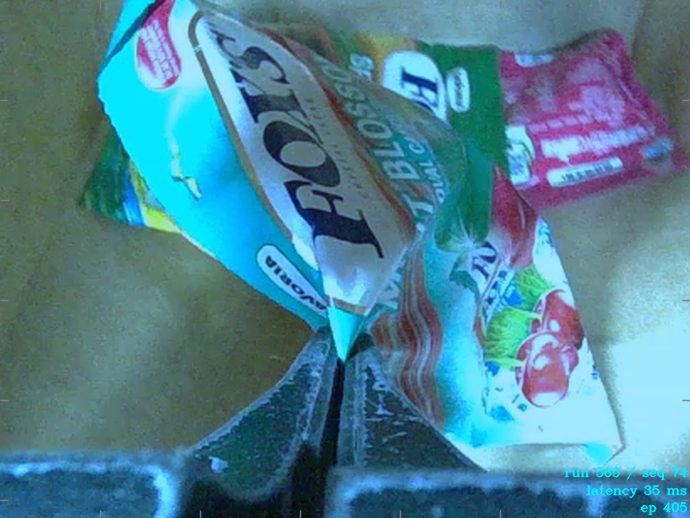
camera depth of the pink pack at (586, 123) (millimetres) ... 288
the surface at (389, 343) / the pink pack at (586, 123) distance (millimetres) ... 186
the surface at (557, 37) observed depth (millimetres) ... 334
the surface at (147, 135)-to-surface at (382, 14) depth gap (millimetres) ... 193
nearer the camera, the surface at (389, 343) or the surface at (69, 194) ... surface at (389, 343)
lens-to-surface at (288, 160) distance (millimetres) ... 136
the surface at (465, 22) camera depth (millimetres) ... 334
